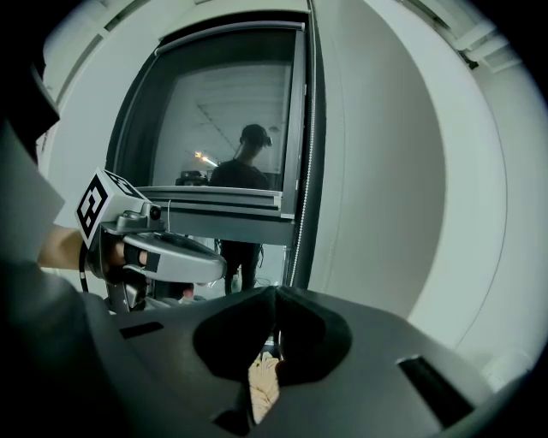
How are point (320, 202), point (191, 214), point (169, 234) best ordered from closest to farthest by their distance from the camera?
1. point (169, 234)
2. point (320, 202)
3. point (191, 214)

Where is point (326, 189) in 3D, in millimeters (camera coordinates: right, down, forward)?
(101, -56, 241)

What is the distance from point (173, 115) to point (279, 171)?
0.445 metres

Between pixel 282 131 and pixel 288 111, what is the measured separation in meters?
0.060

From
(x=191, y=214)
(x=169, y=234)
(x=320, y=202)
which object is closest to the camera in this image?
(x=169, y=234)

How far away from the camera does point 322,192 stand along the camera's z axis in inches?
10.31

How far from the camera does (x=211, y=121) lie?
30.9 centimetres

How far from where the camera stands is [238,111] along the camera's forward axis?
0.993ft

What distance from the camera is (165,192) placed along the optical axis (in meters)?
0.315

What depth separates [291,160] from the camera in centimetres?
29.1

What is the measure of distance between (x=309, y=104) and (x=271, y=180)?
221 millimetres

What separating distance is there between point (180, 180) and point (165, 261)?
33.6 centimetres

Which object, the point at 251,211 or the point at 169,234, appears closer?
the point at 169,234

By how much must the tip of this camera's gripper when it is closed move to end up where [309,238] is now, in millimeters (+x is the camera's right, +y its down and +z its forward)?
(82, -9, 167)

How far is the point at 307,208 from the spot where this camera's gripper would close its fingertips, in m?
0.191

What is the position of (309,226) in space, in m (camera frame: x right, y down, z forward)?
(0.074, 0.018, 0.270)

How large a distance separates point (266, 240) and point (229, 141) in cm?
29.0

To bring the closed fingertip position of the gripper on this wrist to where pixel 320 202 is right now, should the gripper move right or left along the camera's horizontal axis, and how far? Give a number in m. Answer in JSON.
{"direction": "right", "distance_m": 0.104}

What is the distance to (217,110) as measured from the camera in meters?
0.305

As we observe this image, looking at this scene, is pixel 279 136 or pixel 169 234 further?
pixel 279 136

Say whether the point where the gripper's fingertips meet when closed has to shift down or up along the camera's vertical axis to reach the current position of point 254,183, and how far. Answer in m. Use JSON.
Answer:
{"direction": "up", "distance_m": 0.141}

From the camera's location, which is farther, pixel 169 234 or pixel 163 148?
pixel 163 148

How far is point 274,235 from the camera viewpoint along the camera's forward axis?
0.331m

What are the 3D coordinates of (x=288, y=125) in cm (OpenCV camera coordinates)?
(3.3, -23.5, 28.6)

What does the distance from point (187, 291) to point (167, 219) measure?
12.02 inches

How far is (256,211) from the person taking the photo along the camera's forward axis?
30.9 cm

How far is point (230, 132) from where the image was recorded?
311mm
